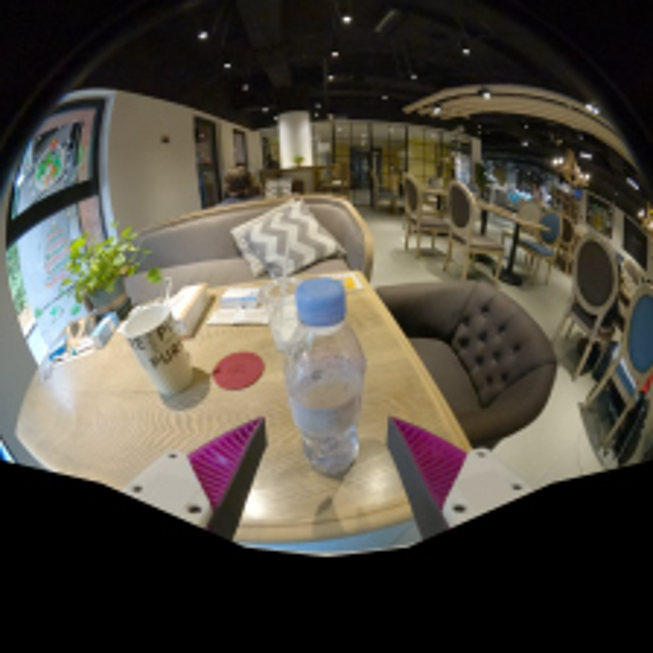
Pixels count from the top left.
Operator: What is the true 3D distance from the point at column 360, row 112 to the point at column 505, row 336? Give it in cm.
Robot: Somewhere around 603.6 centimetres.
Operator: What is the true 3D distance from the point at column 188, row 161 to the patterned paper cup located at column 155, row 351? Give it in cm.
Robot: Somewhere around 348.5 centimetres.
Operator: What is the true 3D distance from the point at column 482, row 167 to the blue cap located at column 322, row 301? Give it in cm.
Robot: Somewhere around 667.2 centimetres.
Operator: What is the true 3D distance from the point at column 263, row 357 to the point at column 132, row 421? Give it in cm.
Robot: Somewhere around 26.9 centimetres.
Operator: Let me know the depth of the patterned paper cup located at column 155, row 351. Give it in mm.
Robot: About 304 millimetres.
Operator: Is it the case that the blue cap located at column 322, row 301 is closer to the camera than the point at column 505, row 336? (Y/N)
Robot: Y.
